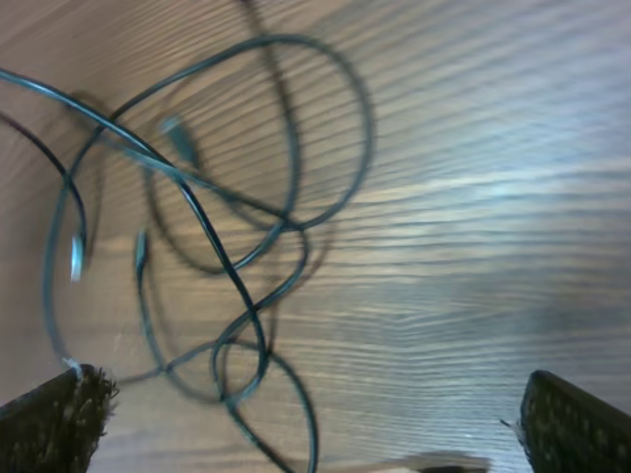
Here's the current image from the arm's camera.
1. From the camera, how far is point (x=468, y=406) (metres)?
0.232 meters.
2. Tell me the distance between point (x=195, y=256) and point (x=409, y=435). Use metres.
0.189 meters.
3. Give me the range from the camera to point (x=306, y=315). Use metres.
0.276 meters.
4. Is point (x=409, y=435) in front of point (x=195, y=256), as seen from the camera?
Yes.
5. the depth at point (x=376, y=70) (metres)?
0.244 meters.
